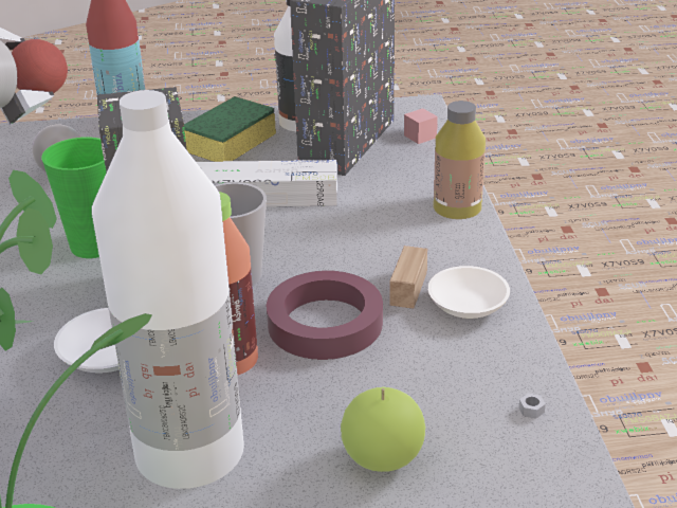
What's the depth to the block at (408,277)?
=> about 102.0 cm
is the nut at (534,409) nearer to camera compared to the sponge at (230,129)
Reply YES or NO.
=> YES
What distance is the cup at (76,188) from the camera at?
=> about 106.2 cm
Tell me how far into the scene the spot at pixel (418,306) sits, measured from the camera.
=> about 103.3 cm
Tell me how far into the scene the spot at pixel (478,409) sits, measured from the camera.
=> about 90.6 cm
